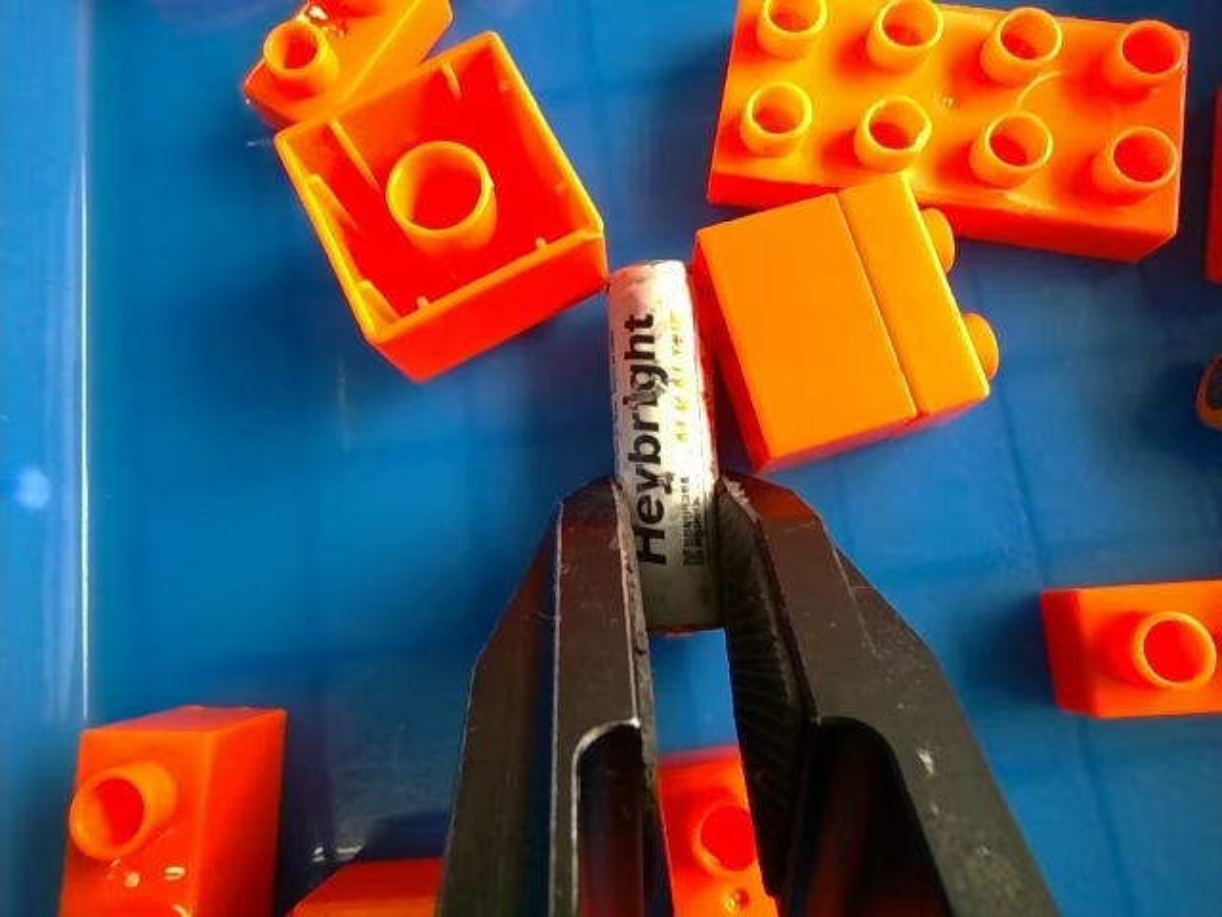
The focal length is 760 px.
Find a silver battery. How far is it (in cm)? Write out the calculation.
Pixel: (659, 383)
Opposite edges: (651, 262), (679, 631)
Apparent size = √((679 − 651)² + (631 − 262)²) = 370 px
True size ≈ 4.9 cm
Distance from the camera = focal length × true size / apparent size = 760 × 4.9 / 370 = 10.1 cm
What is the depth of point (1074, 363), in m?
0.112
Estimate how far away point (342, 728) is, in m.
0.106
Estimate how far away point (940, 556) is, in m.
0.108
